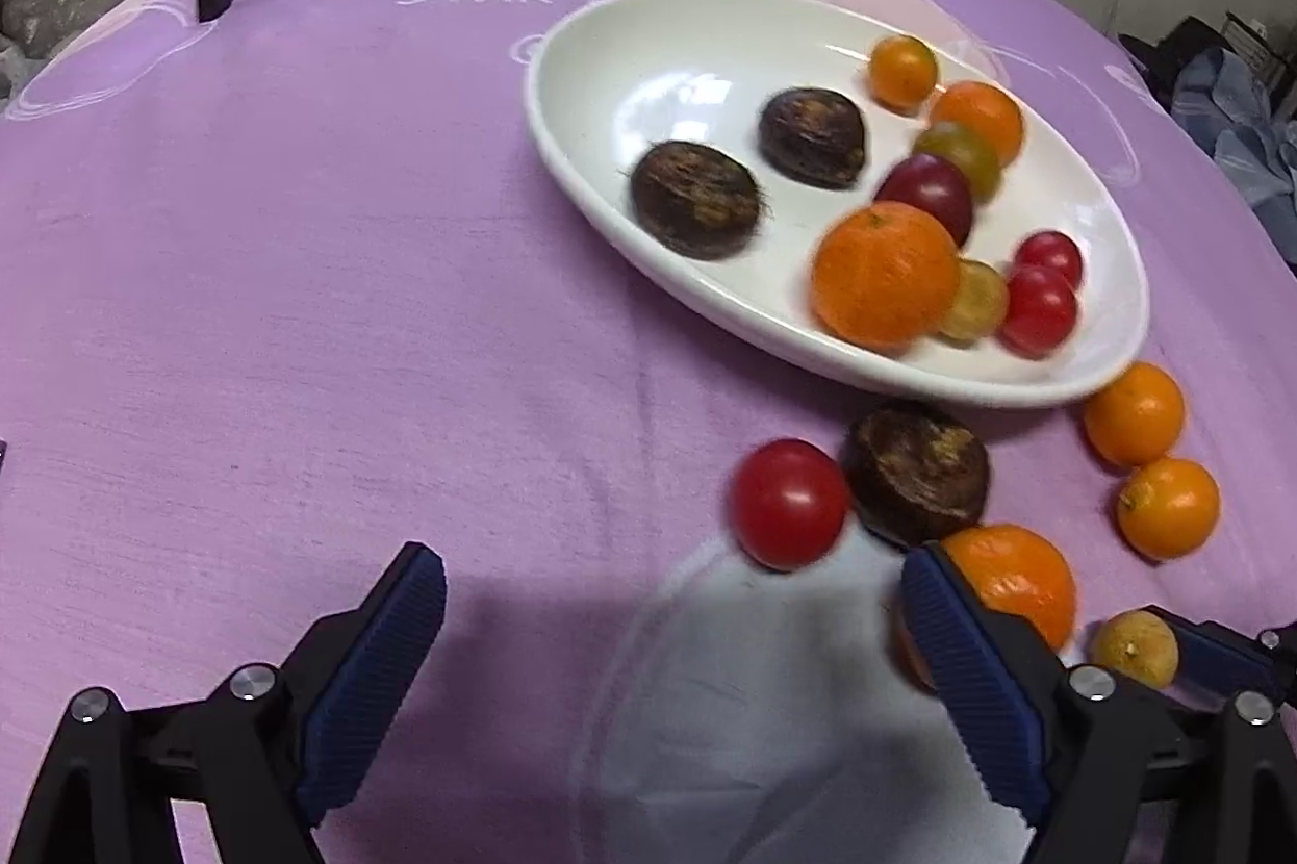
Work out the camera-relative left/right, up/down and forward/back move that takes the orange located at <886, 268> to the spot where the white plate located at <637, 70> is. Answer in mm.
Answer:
left by 72, then up by 104, then forward by 91
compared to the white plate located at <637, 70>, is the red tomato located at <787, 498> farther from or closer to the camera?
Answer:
closer
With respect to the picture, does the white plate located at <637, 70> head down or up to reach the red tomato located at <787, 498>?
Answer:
down
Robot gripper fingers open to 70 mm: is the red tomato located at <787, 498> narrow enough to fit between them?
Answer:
Yes
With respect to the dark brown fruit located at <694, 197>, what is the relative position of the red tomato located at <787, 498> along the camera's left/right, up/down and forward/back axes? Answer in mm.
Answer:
right by 19, then down by 79, then back by 43
